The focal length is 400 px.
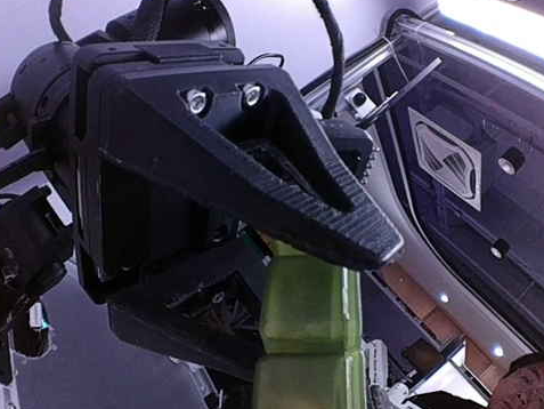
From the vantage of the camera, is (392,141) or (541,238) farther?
(392,141)

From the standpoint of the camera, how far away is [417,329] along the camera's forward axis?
317.1 centimetres

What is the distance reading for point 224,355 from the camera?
119 millimetres

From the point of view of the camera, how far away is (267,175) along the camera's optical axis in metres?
0.087

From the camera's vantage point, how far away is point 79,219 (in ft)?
0.435

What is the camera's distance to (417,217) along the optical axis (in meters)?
5.153

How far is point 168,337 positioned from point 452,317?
5.628 m

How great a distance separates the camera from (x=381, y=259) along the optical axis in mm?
82

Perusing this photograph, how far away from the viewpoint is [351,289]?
0.090 m

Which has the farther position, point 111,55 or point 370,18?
point 370,18

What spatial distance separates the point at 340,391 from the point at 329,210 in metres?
0.038

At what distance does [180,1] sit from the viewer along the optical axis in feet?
0.652

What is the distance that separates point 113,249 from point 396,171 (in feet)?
16.743

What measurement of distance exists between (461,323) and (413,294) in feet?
2.764

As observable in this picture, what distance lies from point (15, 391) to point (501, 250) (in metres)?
4.574

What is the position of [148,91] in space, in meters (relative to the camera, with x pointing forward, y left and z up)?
(0.087, 0.028, 0.025)

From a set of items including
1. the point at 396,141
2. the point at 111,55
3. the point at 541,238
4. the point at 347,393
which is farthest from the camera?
the point at 396,141

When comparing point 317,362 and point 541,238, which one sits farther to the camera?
point 541,238

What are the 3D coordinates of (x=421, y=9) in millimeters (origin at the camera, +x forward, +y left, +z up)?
(688, -287, 381)

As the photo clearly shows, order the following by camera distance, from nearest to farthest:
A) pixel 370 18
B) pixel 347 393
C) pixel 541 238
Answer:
pixel 347 393 → pixel 370 18 → pixel 541 238

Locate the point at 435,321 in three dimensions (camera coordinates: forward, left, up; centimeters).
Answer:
(505.9, -221.5, -161.1)

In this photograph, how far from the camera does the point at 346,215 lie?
8.6 centimetres

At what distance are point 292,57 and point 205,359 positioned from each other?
1.955 feet
